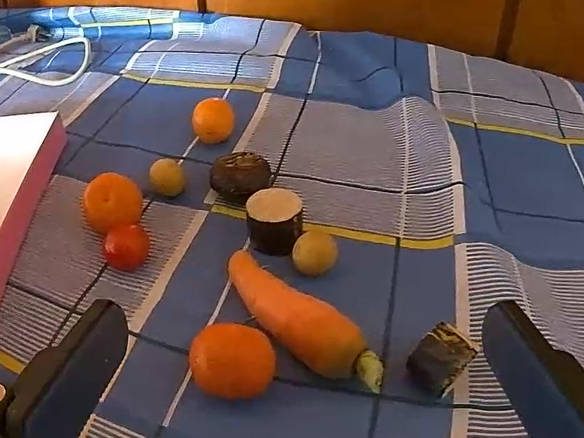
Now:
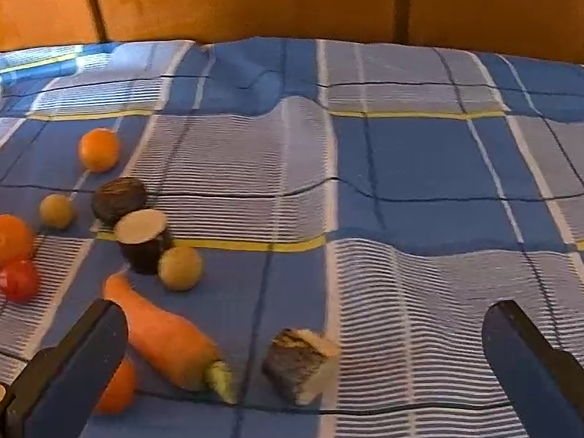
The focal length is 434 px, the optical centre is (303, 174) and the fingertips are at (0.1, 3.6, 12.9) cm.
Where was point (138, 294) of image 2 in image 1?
[271, 275]
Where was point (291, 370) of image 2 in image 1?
[442, 362]
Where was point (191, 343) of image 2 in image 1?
[343, 331]
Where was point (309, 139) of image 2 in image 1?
[430, 141]
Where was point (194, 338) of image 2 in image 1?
[343, 325]
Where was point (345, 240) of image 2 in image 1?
[475, 244]
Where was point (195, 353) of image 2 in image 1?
[349, 340]
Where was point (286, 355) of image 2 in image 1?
[436, 348]
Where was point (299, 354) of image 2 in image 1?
[451, 348]
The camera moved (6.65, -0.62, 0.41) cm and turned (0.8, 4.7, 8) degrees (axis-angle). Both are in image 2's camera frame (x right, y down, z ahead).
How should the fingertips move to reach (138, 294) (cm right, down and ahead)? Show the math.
In image 1: (271, 275)
Lens distortion: too large to triangulate
Depth by eye ≈ 22.8 cm
Right of the camera ≈ -9.4 cm
Down from the camera ≈ 6.9 cm
Offset = (right, down, depth) - fingertips = (-9.4, 6.9, 22.8) - (0.1, 3.6, 12.9) = (-9.5, 3.3, 9.9) cm
Between the fingers? no
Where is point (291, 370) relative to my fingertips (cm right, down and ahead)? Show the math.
In image 1: (442, 362)
Lens distortion: too large to triangulate
Depth by eye ≈ 17.6 cm
Right of the camera ≈ -0.5 cm
Down from the camera ≈ 8.5 cm
Offset = (right, down, depth) - fingertips = (-0.5, 8.5, 17.6) - (0.1, 3.6, 12.9) = (-0.6, 4.9, 4.7) cm
Between the fingers? no
